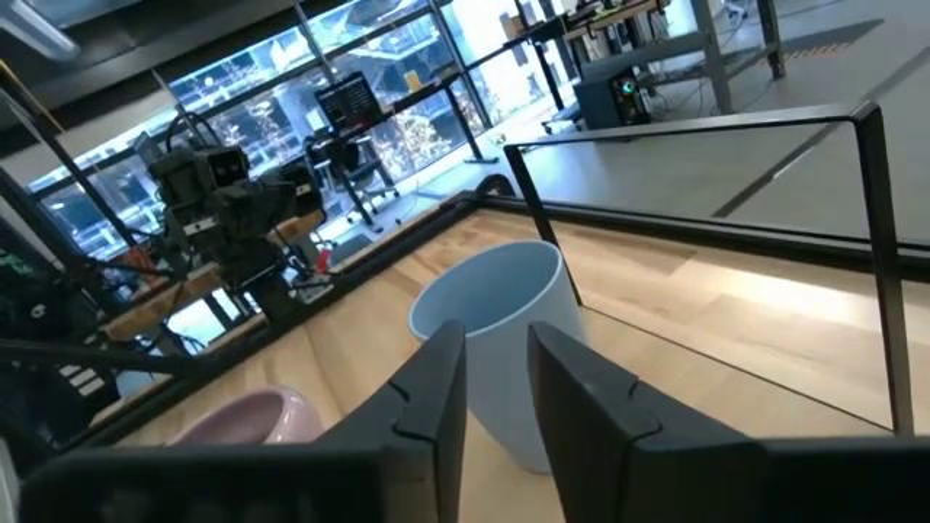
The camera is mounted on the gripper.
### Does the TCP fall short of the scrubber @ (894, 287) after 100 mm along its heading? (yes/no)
No scrubber in view, so I can't say.

